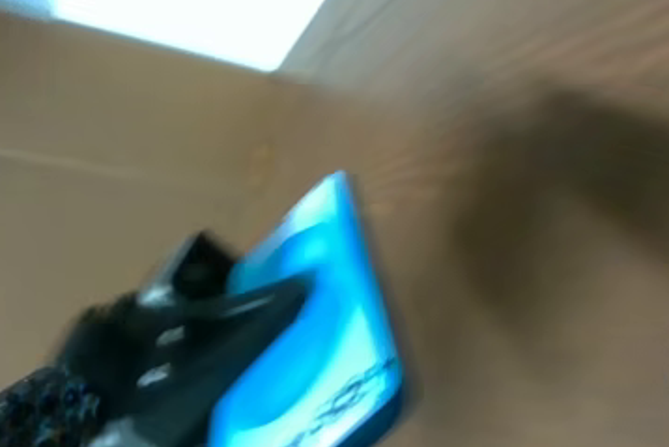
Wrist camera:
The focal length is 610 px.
How far apart sideways are the gripper tips and the slim blue-screened phone, and in what direction, in mm?
=> 14 millimetres left.
Determine the axial distance between the fingertips and the slim blue-screened phone. Use mm.
=> 53 millimetres.
